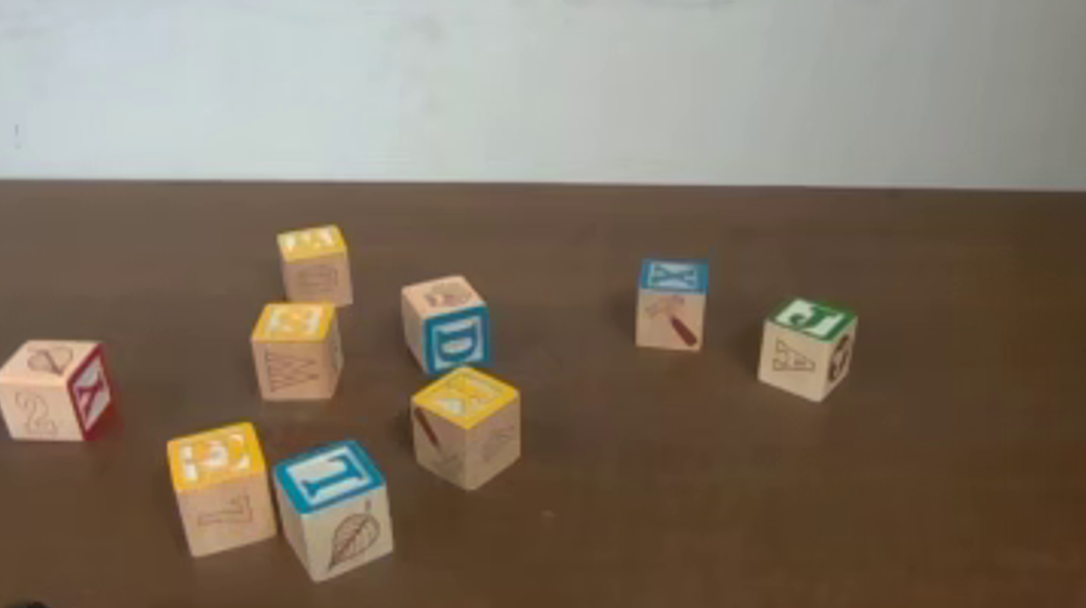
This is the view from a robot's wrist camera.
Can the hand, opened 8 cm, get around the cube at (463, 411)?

yep

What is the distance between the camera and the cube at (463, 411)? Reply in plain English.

Seen from the camera, the cube at (463, 411) lies at a depth of 36.4 cm.

